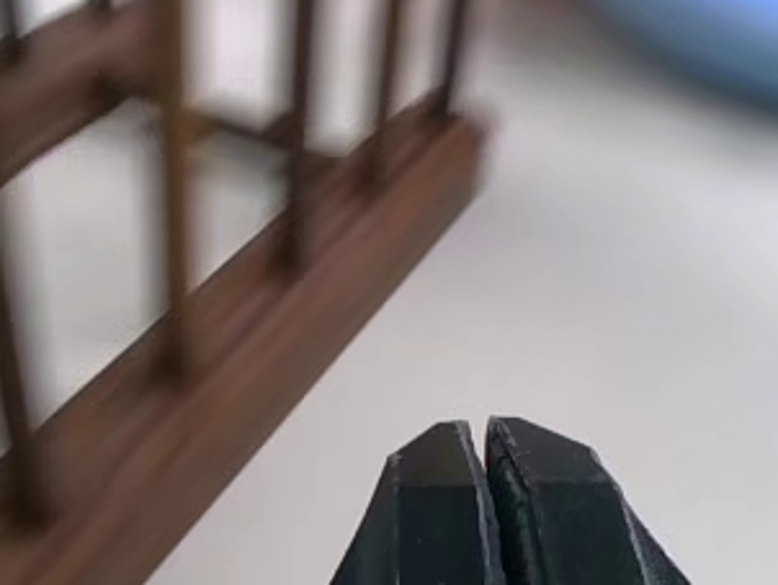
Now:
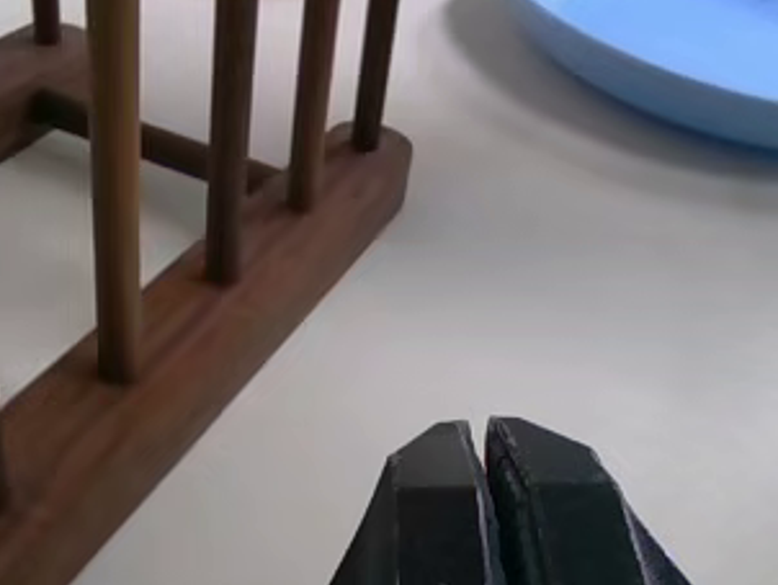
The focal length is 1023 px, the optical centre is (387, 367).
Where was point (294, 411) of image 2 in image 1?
[367, 406]
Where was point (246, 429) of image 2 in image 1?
[316, 426]
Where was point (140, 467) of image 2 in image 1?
[207, 471]
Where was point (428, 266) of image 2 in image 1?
[502, 248]
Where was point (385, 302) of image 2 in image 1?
[457, 287]
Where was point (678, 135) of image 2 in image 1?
[759, 102]
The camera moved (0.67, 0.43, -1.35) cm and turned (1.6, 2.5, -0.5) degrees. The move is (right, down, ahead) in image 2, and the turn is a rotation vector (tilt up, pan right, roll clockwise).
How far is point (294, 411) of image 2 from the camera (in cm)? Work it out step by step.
In image 1: (367, 406)
Lens distortion: small
With the camera's turn undone = (367, 406) rotated by (-1.6, -2.5, 0.5) degrees = (322, 434)
Parallax in x = 322 − 294 = 28 px
Pixels from centre = 322 − 387 = -65 px
Depth = (focal length × move right − pixels from centre × move ahead) / parallax = (1023 × 0.67 − (-65) × (-1.35)) / 28 = (685.41 − 87.75) / 28 = 597.66 / 28 = 21.3 cm
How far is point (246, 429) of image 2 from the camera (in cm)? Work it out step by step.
In image 1: (316, 426)
Lens distortion: small
With the camera's turn undone = (316, 426) rotated by (-1.6, -2.5, 0.5) degrees = (270, 454)
Parallax in y = 454 − 429 = 25 px
Pixels from centre = 454 − 367 = 87 px
Depth = (focal length × move down − pixels from centre × move ahead) / parallax = (1023 × 0.43 − 87 × (-1.35)) / 25 = (439.89 − (-117.45)) / 25 = 557.34 / 25 = 22.3 cm
